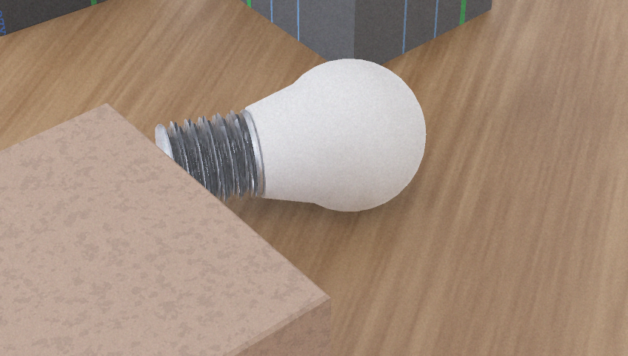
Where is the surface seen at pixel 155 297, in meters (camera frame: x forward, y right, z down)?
(0.253, -0.032, 0.024)

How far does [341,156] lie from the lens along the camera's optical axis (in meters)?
0.342

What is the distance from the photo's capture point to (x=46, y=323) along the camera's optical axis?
247mm

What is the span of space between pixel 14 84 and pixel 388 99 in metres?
0.139

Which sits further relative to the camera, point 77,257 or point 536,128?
point 536,128

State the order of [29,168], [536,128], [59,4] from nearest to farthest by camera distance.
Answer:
[29,168], [536,128], [59,4]

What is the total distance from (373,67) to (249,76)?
3.04 inches

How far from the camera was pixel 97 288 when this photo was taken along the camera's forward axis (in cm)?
25.5

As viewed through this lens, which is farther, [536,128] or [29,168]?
[536,128]

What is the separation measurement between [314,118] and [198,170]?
3.4 cm

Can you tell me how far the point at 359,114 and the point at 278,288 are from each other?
0.098m

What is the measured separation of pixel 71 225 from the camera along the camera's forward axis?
26.9 cm

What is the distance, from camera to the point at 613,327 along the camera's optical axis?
33.6cm

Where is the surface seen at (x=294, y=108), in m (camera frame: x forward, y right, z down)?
(0.347, -0.005, -0.019)

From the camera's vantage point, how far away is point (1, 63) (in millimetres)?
427

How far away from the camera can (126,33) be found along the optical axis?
0.441 m

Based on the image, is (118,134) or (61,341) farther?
(118,134)

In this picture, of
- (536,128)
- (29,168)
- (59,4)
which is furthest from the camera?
(59,4)

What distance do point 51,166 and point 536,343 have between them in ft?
0.442

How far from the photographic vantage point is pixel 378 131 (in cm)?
34.2

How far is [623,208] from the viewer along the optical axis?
372 mm

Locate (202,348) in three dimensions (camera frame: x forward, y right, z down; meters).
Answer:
(0.243, -0.021, 0.033)

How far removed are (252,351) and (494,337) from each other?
10.6cm
